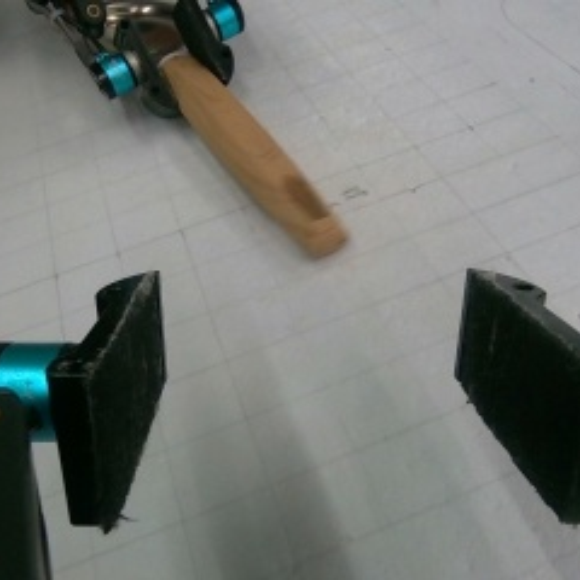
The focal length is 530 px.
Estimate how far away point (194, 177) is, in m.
0.210
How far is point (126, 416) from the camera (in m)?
0.081
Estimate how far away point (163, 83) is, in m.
0.217
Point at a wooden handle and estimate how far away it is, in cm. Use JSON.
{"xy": [242, 146], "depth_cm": 19.0}
